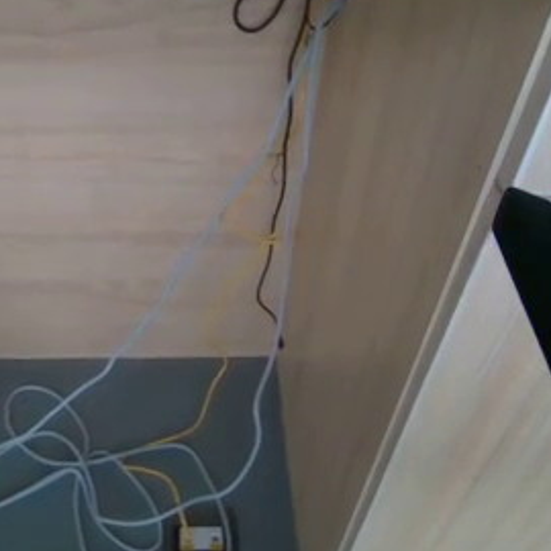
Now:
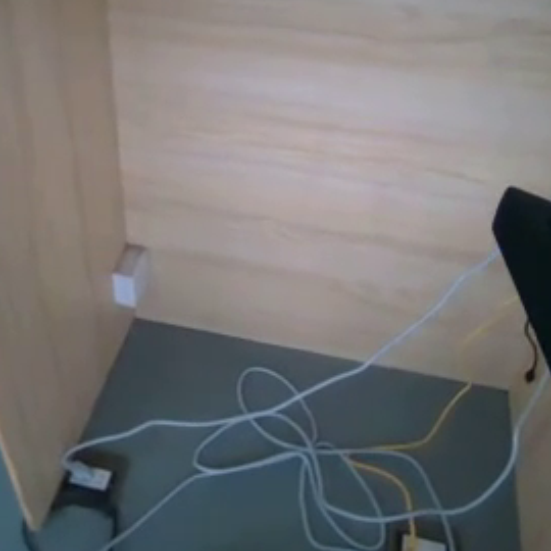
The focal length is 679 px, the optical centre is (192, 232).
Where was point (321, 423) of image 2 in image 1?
[92, 431]
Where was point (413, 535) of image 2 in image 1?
[187, 527]
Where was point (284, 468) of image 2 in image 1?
[57, 488]
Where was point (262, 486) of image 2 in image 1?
[34, 512]
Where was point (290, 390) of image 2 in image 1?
[59, 403]
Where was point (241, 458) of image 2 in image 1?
[10, 488]
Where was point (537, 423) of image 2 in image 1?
[291, 389]
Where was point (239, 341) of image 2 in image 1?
[5, 363]
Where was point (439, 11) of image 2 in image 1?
out of view
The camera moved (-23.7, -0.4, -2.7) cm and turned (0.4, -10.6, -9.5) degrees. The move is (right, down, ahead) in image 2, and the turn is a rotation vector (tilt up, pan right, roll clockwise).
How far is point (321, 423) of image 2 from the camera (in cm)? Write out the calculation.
Same point in image 1: (92, 431)
Lens distortion: small
With the camera's turn undone = (92, 431) rotated by (-0.4, 10.6, 9.5) degrees = (186, 425)
Disparity in x = 186 − 321 = -135 px
Pixels from centre = 186 − 192 = -6 px
Depth = (focal length × move right − pixels from centre × move ahead) / disparity = (679 × (-23.7) − (-6) × (-2.7)) / (-135) = (-16092.3 − 16.2) / (-135) = -16108.5 / (-135) = 119.3 cm
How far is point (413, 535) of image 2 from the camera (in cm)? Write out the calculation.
Same point in image 1: (187, 527)
Lens distortion: small
With the camera's turn undone = (187, 527) rotated by (-0.4, 10.6, 9.5) degrees = (263, 541)
Disparity in x = 263 − 413 = -150 px
Pixels from centre = 263 − 192 = 71 px
Depth = (focal length × move right − pixels from centre × move ahead) / disparity = (679 × (-23.7) − 71 × (-2.7)) / (-150) = (-16092.3 − (-191.7)) / (-150) = -15900.6 / (-150) = 106.0 cm
